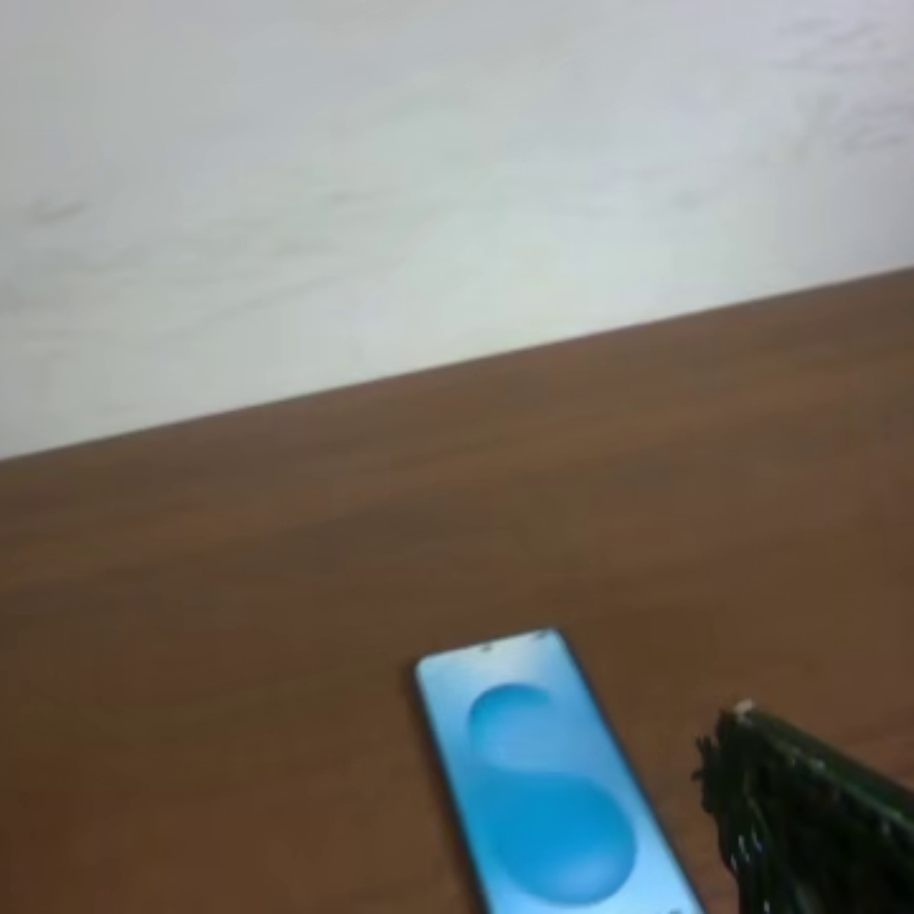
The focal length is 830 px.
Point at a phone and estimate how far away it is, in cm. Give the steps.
Location: (562, 828)
Edges: (461, 817), (628, 765)
Span in pixels = √((628 - 461)² + (817 - 765)²) = 175 px
True span ≈ 7.4 cm
Depth = focal length · true span / span in pixels = 830 · 7.4 / 175 = 35.1 cm
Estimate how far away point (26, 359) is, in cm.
57.6
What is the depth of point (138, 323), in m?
0.58
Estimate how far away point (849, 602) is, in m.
0.41
